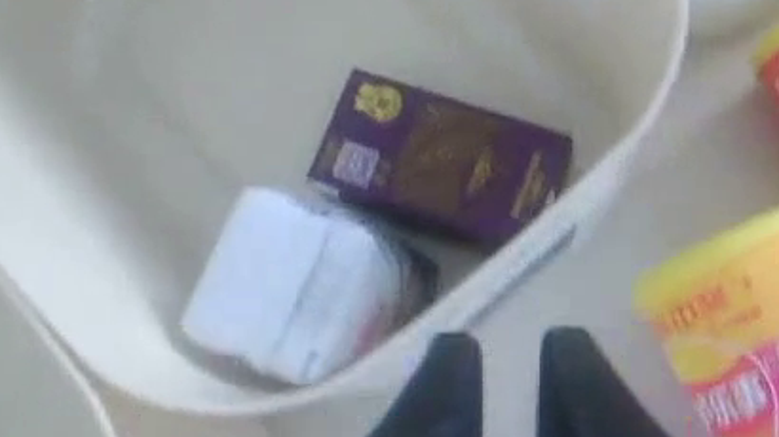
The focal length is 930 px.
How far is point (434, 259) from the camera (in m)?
0.353
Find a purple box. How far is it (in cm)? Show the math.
Position in the image: (460, 170)
Edge pixels: (421, 226), (460, 103)
Apparent size = √((460 − 421)² + (226 − 103)²) = 129 px
Physical size ≈ 4.7 cm
Depth = focal length × physical size ÷ apparent size = 930 × 4.7 ÷ 129 = 33.9 cm
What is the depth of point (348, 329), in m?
0.262
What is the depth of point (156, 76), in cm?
38.7
